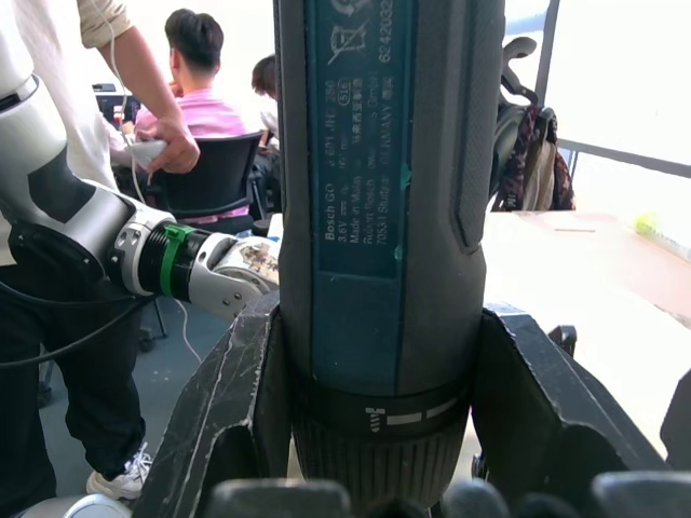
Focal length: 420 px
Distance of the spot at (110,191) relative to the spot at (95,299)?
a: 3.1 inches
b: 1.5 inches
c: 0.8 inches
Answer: a: 3.1 inches
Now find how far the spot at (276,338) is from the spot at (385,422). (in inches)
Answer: 1.0 inches
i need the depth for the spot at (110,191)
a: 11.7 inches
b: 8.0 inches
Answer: a: 11.7 inches
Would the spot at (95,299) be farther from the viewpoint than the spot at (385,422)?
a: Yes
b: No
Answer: a: Yes
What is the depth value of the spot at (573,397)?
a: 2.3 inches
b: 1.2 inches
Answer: a: 2.3 inches
